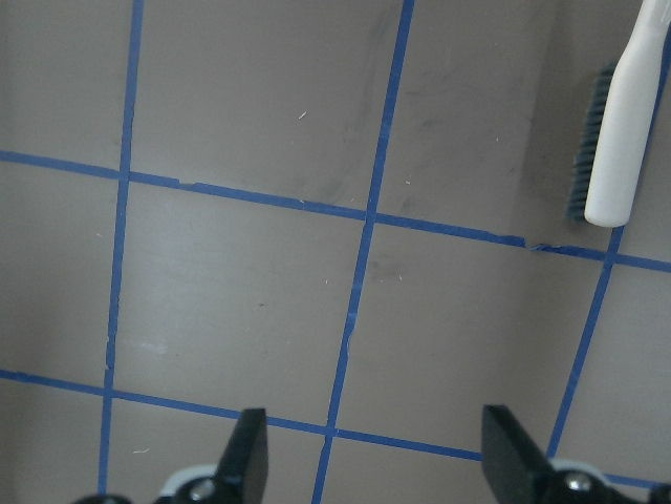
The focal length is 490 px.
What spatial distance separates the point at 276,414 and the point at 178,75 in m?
0.360

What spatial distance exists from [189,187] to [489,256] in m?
0.303

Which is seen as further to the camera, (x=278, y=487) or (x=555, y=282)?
(x=278, y=487)

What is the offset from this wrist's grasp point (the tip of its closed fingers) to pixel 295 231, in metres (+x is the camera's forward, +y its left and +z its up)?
(0.323, 0.054, 0.080)

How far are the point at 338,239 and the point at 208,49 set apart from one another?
0.215 metres

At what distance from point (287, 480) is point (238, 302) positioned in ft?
0.704

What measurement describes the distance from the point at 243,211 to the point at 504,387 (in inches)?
12.81

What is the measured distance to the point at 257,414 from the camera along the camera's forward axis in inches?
5.74

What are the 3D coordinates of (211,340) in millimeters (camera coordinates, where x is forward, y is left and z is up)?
(515, 133, -92)

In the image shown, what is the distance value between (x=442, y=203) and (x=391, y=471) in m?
0.301

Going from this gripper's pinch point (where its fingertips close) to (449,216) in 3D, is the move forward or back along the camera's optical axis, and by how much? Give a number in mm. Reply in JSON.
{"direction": "forward", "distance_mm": 312}

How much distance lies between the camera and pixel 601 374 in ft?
1.643

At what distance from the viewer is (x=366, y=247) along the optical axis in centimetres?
48.4

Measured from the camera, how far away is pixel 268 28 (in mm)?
444

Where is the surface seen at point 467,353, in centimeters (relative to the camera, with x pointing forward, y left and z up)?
(50.3, -13.5, -10.3)

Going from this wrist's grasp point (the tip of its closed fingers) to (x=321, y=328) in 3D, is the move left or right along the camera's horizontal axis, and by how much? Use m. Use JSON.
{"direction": "left", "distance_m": 0.028}

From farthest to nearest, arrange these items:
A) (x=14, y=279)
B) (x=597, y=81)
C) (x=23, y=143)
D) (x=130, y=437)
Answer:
(x=130, y=437)
(x=14, y=279)
(x=23, y=143)
(x=597, y=81)

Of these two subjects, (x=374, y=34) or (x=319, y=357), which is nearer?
(x=374, y=34)

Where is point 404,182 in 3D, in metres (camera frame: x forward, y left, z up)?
(0.468, -0.065, 0.069)

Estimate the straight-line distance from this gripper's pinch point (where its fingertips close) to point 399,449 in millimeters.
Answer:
408

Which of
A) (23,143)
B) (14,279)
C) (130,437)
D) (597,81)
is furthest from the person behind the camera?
(130,437)

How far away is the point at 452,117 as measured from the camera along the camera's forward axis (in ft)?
1.483

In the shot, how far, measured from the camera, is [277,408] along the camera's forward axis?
52.9 cm

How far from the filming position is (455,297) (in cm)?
49.1

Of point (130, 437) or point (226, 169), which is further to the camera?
point (130, 437)

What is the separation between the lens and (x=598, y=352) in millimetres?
496

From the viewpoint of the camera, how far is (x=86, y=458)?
0.556 metres
